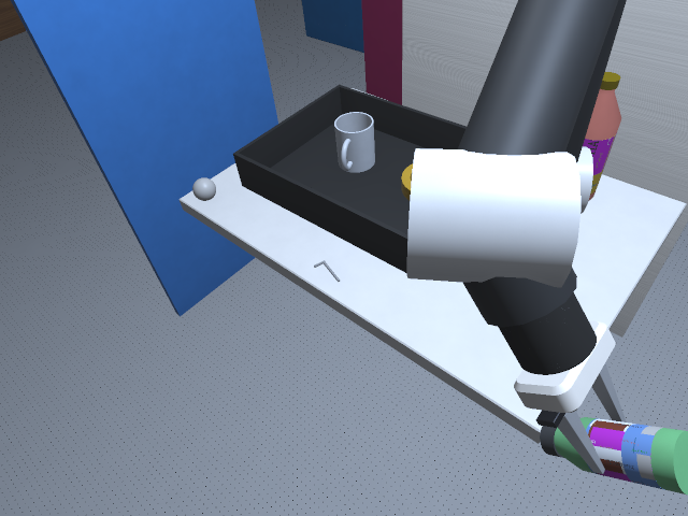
i need the depth for the ball located at (204, 189)
In cm, please. Answer: Approximately 90.6 centimetres.
For this image, determine the depth of the point at (317, 204). In cm, please. Answer: About 82.1 centimetres from the camera.
The bottle located at (635, 454) — depth (cm)? Answer: The depth is 37.0 centimetres.
How far from the camera would you say the point at (303, 211) is (cm)? Answer: That's 86.3 centimetres.
Based on this photo, what's the distance between the point at (224, 152) and the bottle located at (635, 454) (cm)? Answer: Somewhere around 124.9 centimetres.
How far is the ball located at (204, 189) away from the mug located at (355, 143) (cm)? Answer: ~28.7 centimetres
